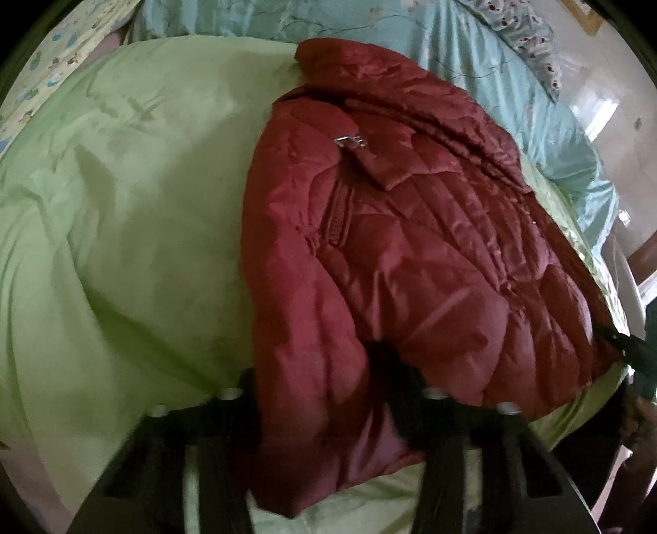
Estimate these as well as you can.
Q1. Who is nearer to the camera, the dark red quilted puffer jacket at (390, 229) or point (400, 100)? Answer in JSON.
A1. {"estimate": "dark red quilted puffer jacket at (390, 229)"}

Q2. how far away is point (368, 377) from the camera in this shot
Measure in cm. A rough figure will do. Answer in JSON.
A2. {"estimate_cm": 11}

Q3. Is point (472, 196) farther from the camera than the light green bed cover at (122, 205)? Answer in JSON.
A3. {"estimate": true}

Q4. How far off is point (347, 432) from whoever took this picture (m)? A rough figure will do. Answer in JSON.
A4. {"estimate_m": 0.10}

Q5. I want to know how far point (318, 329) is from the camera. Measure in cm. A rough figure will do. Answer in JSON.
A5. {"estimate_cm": 11}

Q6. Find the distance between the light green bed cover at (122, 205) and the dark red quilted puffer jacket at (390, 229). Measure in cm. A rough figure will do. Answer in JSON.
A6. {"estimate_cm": 22}

